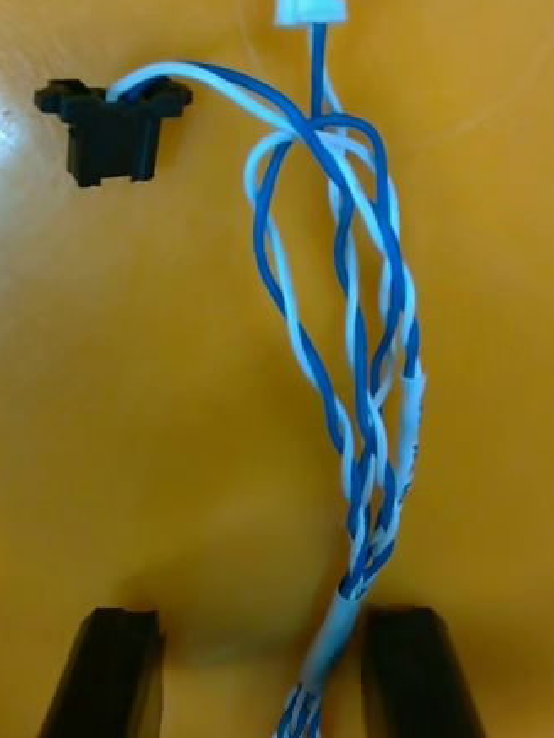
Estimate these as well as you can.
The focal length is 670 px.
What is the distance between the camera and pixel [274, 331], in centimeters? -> The range from the camera to pixel [274, 331] is 8.3cm.
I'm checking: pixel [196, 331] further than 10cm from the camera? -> No.
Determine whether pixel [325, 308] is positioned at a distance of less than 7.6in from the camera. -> Yes.
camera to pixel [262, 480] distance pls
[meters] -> The camera is separated from pixel [262, 480] by 0.094m.
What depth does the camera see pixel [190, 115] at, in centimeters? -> Pixel [190, 115] appears at a camera distance of 7.1cm.
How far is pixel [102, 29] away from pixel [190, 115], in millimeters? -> The straight-line distance between pixel [102, 29] and pixel [190, 115] is 13mm.
